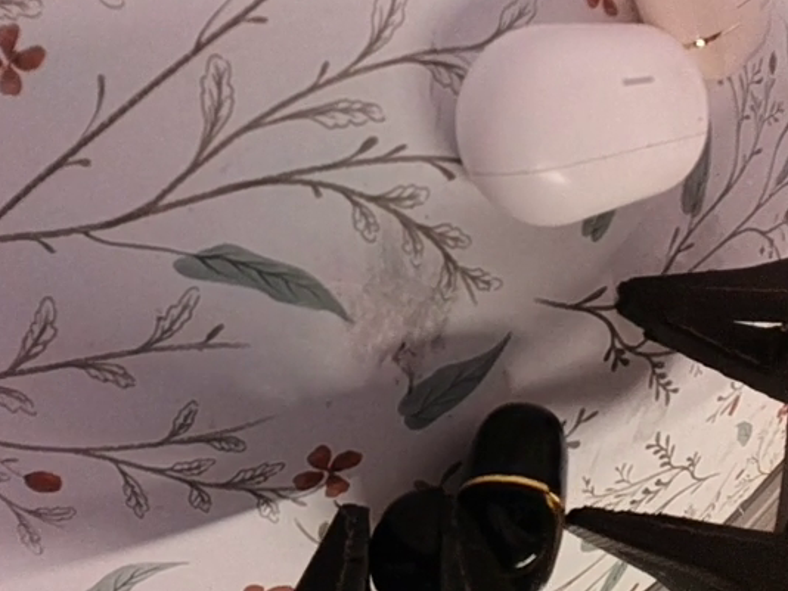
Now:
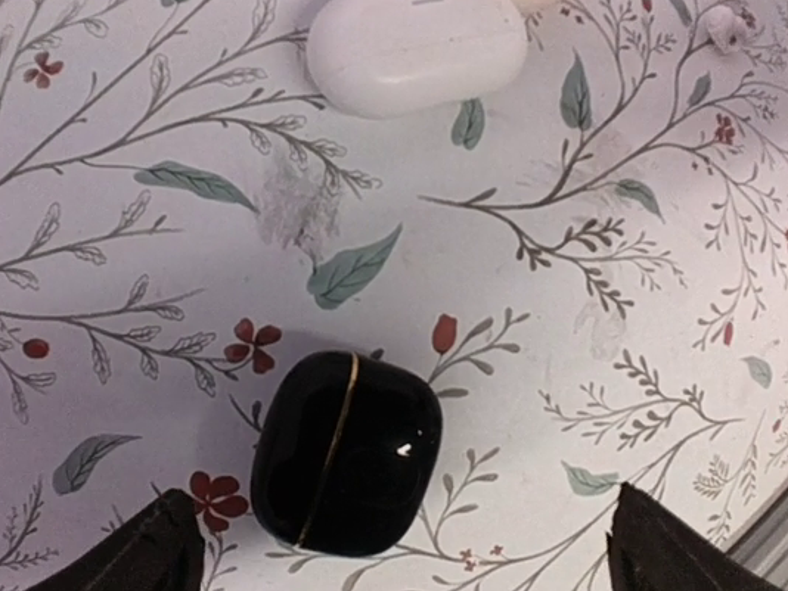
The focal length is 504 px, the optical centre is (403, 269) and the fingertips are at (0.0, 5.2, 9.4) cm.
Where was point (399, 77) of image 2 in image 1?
[587, 193]
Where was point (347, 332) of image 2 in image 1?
[432, 449]
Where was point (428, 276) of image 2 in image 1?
[521, 385]
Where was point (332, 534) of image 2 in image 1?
out of view
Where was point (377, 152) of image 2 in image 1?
[503, 244]
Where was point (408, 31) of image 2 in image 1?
[611, 128]
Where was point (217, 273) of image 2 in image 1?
[292, 398]
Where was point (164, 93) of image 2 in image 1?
[223, 129]
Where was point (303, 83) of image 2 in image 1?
[433, 136]
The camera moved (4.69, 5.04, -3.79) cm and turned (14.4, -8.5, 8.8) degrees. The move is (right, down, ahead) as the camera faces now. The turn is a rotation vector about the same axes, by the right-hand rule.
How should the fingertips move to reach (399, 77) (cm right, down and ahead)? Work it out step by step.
Match in image 1: (587, 193)
Lens distortion: small
With the camera's turn undone = (587, 193) rotated by (-14.4, 8.5, -8.8) degrees = (669, 285)
Parallax in x = 669 - 399 = 270 px
Pixels from centre = 669 - 403 = 266 px
Depth = (focal length · move right - pixels from centre · move ahead) / parallax = (504 · 4.69 - 266 · (-3.79)) / 270 = (2363.76 - (-1008.14)) / 270 = 3371.9 / 270 = 12.5 cm
Right of the camera ≈ -0.1 cm
Down from the camera ≈ -5.0 cm
From the fingertips = (right, down, depth) - fingertips = (-0.1, -5.0, 12.5) - (0.0, 5.2, 9.4) = (-0.1, -10.2, 3.1) cm
Between the fingers? no
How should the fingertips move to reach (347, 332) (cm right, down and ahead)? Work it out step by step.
Match in image 1: (432, 449)
Lens distortion: small
With the camera's turn undone = (432, 449) rotated by (-14.4, 8.5, -8.8) degrees = (561, 602)
Parallax in y = 602 - 332 = 270 px
Pixels from centre = 602 - 269 = 333 px
Depth = (focal length · move down - pixels from centre · move ahead) / parallax = (504 · 5.04 - 333 · (-3.79)) / 270 = (2540.16 - (-1262.07)) / 270 = 3802.23 / 270 = 14.1 cm
Right of the camera = (x - centre x) · depth / focal length = (347 - 403) · 14.1 / 504 = -1.6 cm
Down from the camera = (y - centre y) · depth / focal length = (332 - 269) · 14.1 / 504 = 1.8 cm
From the fingertips = (right, down, depth) - fingertips = (-1.6, 1.8, 14.1) - (0.0, 5.2, 9.4) = (-1.6, -3.4, 4.7) cm
Between the fingers? no
